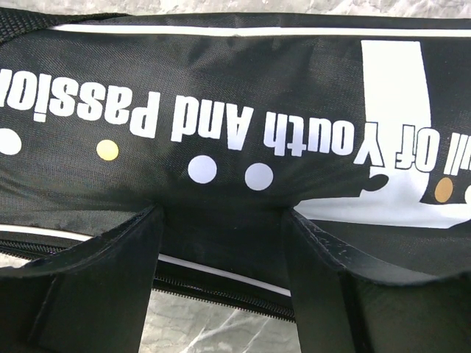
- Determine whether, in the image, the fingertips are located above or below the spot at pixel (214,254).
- Above.
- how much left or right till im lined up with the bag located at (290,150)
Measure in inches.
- Right: 1.3 in.
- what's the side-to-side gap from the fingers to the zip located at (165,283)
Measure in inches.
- Left: 1.2 in.
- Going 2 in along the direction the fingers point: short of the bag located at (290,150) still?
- Nope.
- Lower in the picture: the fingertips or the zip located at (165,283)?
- The zip located at (165,283).
